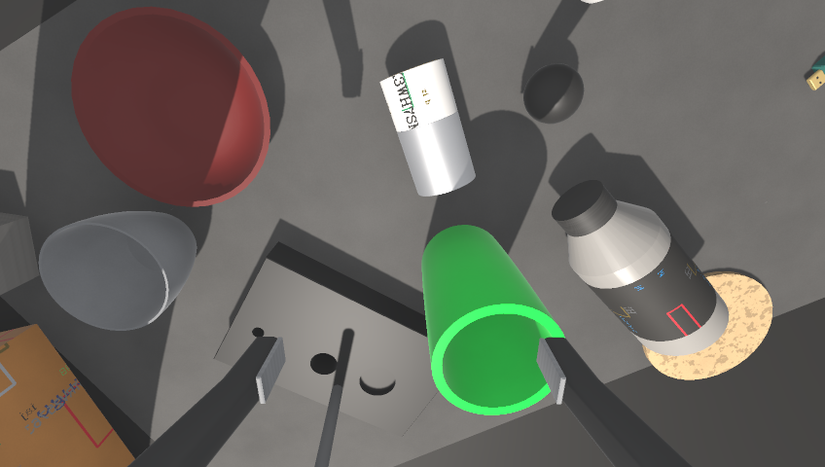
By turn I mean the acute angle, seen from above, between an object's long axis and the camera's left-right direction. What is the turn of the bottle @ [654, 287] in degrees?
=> 45
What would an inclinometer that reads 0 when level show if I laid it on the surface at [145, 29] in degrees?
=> 54
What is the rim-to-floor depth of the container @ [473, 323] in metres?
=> 0.09
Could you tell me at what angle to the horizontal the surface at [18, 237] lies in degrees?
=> 90
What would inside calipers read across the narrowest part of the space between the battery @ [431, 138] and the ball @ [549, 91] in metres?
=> 0.03
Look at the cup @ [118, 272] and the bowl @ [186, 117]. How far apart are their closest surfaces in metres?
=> 0.01
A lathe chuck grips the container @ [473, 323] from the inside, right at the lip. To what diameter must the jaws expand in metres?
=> 0.05
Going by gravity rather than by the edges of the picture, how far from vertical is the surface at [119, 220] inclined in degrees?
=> 4
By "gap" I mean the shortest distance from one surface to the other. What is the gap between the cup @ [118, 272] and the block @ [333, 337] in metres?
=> 0.03
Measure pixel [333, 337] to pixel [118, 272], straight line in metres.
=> 0.13
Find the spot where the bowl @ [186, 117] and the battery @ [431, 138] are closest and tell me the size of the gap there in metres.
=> 0.06
